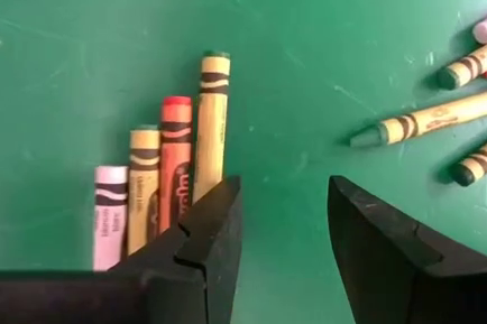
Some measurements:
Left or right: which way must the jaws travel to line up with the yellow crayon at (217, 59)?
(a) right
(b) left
b
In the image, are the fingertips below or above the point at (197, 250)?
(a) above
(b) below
a
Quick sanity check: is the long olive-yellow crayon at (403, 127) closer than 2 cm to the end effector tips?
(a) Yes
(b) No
b
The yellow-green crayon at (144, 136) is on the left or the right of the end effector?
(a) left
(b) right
a
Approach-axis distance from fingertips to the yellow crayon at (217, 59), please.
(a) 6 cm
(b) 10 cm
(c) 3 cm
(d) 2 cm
d
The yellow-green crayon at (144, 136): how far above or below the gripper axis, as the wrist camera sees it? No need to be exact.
up: 2 cm
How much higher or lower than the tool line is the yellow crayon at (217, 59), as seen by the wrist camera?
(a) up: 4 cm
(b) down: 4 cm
a
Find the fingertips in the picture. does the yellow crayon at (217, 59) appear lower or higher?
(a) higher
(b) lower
a
